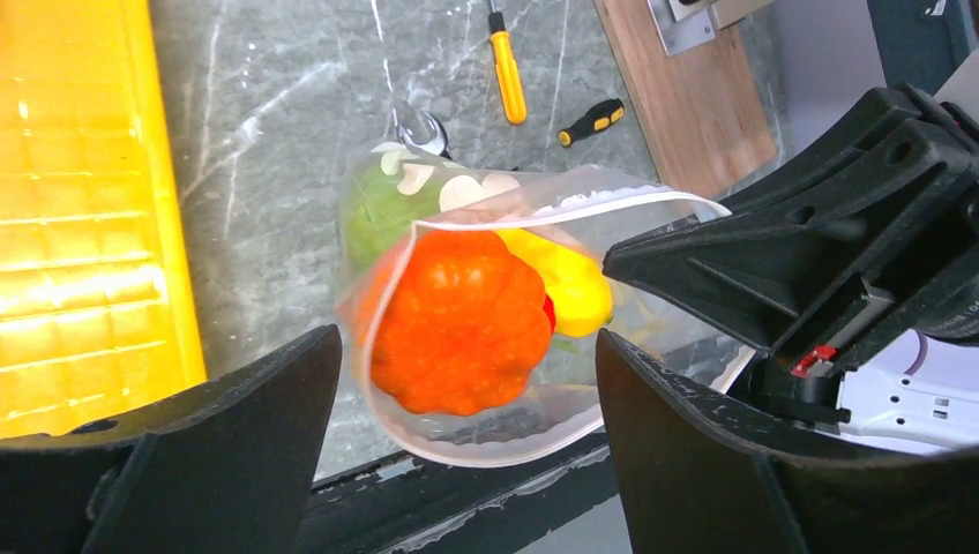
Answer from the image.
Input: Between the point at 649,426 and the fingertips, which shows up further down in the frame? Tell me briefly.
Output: The point at 649,426 is further down in the frame.
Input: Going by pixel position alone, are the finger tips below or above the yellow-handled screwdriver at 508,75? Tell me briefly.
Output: In the photo, the finger tips are below the yellow-handled screwdriver at 508,75.
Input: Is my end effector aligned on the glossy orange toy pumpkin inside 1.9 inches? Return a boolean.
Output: True
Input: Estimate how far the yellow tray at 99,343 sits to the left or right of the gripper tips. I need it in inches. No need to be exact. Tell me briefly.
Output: It's 9 inches left.
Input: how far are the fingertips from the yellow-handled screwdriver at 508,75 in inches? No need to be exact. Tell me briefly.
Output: The fingertips are 14 inches from the yellow-handled screwdriver at 508,75.
